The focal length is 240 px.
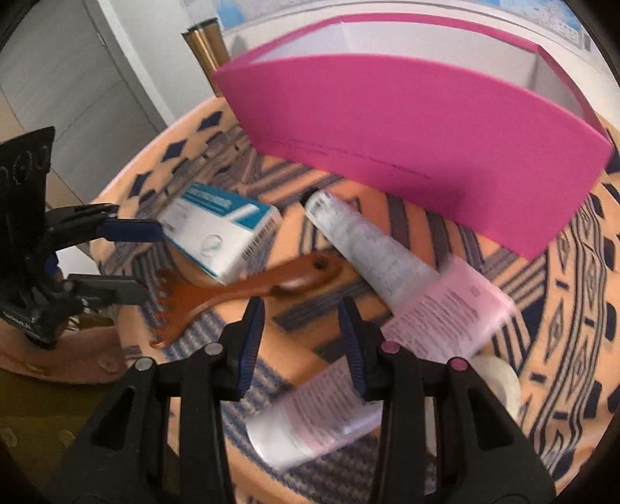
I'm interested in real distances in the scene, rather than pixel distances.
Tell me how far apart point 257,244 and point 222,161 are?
15.1cm

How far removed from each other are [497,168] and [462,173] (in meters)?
0.023

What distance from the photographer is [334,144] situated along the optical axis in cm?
16.5

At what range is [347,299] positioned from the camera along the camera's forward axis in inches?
4.48

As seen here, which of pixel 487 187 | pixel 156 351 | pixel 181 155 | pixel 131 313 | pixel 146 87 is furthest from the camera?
pixel 146 87

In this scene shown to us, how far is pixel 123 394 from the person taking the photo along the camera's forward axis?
0.048m

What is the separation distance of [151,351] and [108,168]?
4.513ft

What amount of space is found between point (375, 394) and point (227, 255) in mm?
125

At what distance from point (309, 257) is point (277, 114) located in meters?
0.119

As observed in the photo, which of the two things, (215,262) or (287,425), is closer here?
(287,425)

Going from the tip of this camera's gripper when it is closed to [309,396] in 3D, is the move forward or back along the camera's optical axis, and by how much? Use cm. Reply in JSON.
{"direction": "back", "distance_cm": 3.8}

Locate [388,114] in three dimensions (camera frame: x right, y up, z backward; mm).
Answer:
(48, 71, -111)

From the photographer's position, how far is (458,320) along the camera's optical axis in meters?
0.091

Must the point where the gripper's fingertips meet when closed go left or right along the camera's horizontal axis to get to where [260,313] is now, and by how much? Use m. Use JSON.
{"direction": "left", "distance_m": 0.020}

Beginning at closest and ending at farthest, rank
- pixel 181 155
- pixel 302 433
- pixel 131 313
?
1. pixel 302 433
2. pixel 131 313
3. pixel 181 155

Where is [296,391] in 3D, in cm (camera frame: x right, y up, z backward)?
(-0.2, -6.8, -9.6)

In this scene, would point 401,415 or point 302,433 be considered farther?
point 302,433

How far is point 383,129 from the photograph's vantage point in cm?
12.3

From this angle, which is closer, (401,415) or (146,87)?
(401,415)

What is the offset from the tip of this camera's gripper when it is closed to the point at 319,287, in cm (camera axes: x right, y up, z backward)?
(1.0, 0.9, -1.6)

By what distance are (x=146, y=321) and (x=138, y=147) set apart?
138.8 centimetres

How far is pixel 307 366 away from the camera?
120 millimetres

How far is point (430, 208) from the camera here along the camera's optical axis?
0.151 m

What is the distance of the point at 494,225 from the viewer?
0.379 ft

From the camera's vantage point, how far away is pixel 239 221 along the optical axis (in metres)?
0.171

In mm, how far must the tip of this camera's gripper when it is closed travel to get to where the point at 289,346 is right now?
24

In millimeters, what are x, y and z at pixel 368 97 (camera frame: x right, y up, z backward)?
(37, 80, -110)
